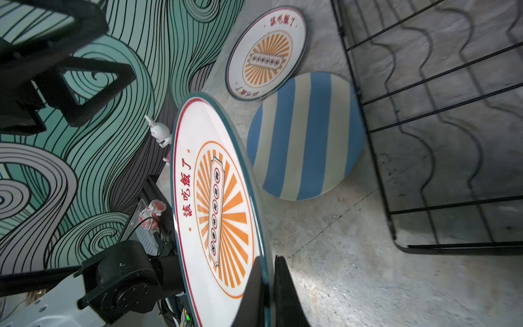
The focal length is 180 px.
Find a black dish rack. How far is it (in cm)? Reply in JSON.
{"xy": [434, 56], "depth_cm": 20.8}
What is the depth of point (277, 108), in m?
0.338
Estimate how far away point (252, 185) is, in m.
0.079
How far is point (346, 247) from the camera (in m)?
0.228
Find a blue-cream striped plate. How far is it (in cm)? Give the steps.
Position in the image: (306, 139)
Edges: (291, 79), (318, 195)
Span in the image = √((318 - 291)² + (195 - 79)²) = 119 px
Real span ≈ 19.7 cm
Depth = focal length × real span / span in the image = 180 × 19.7 / 119 = 29.8 cm
